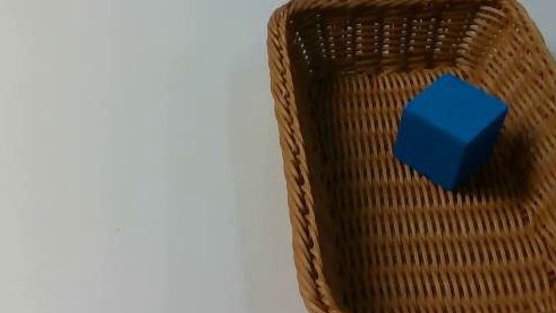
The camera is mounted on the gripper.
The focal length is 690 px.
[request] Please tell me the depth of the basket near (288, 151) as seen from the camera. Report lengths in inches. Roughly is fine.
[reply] 18
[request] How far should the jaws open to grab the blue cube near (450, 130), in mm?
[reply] 68
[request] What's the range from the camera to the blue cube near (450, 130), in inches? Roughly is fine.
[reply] 18
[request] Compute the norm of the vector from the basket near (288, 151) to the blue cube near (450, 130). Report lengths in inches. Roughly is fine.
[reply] 4
